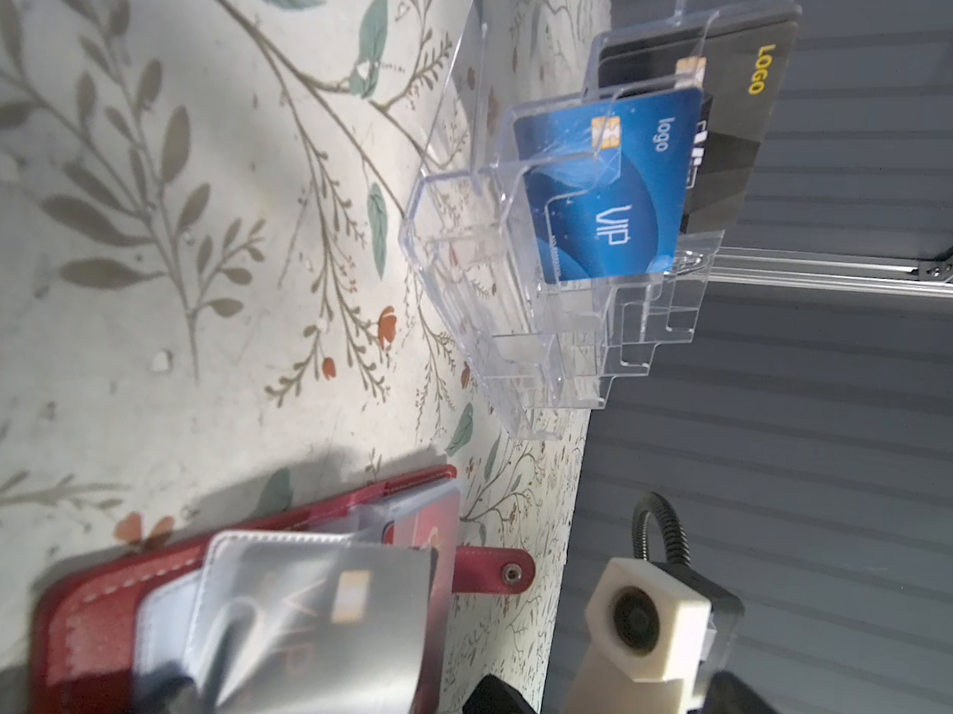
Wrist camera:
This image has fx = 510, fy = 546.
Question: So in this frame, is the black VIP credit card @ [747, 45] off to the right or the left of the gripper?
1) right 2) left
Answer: 1)

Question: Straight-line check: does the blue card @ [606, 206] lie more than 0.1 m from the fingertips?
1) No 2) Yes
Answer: 2)

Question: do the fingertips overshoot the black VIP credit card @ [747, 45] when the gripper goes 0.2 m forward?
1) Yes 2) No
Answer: 1)

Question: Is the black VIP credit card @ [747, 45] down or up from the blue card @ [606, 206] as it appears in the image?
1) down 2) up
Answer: 2)

